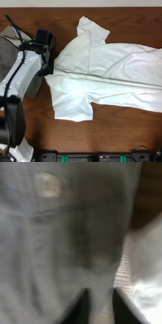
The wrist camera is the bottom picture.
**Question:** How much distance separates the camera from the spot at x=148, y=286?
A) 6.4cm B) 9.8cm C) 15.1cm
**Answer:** C

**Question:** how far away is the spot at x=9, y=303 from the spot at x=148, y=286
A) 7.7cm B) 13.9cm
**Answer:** B

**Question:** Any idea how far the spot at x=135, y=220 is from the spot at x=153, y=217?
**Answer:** 1.8cm

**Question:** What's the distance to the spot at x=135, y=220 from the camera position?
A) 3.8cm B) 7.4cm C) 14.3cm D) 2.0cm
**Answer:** C

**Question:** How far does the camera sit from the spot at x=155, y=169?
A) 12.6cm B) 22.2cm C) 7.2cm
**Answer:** A

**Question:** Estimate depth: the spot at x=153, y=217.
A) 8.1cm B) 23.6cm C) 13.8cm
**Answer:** C

